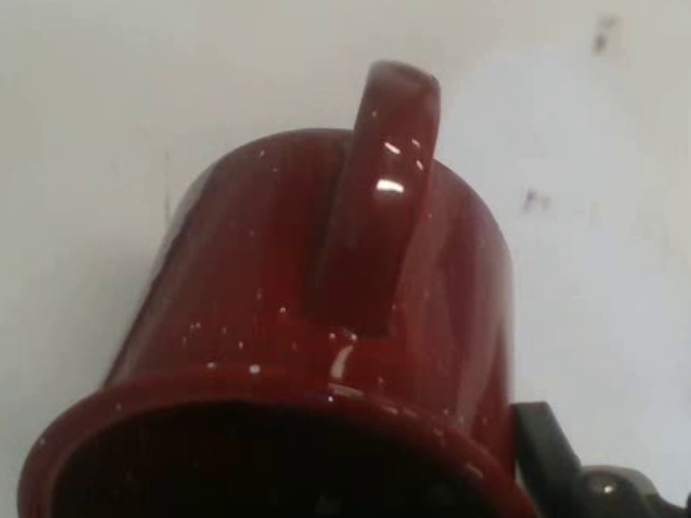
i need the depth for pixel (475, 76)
39.5 cm
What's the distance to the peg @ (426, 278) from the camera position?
I can't find the peg in this picture.
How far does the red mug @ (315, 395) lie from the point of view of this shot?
13.2 cm
